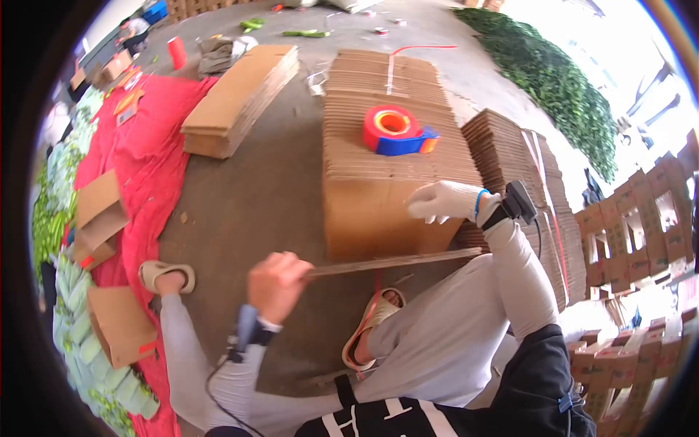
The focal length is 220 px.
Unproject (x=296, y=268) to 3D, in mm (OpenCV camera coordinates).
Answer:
(-112, 70, 326)

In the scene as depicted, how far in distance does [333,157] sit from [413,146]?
0.185 m

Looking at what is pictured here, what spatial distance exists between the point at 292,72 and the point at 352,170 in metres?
0.855

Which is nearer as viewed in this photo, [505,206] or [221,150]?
[505,206]

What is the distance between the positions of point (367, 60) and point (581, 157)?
1.945 m

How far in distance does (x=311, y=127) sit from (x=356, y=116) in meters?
0.445

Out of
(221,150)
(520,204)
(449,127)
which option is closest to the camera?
(520,204)

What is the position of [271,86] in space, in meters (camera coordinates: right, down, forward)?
(-0.432, -0.604, 0.784)

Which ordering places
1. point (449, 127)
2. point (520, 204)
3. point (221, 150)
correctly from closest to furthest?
point (520, 204) → point (449, 127) → point (221, 150)

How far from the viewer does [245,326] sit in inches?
9.25

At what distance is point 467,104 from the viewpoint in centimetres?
111.0

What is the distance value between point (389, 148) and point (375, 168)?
0.181 ft

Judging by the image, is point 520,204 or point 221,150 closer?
point 520,204

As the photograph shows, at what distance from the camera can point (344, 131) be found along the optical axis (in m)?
0.507

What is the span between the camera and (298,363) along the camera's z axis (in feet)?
1.834

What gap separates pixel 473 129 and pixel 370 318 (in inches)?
27.14

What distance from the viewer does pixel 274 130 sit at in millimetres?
820

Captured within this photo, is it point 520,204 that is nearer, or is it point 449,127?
point 520,204

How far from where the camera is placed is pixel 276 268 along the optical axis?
0.308m

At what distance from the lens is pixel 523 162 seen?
57.9 cm

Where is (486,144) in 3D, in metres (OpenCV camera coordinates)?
(0.381, -0.254, 0.624)

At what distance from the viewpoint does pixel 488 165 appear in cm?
61.3

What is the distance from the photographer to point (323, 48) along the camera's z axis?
3.688ft
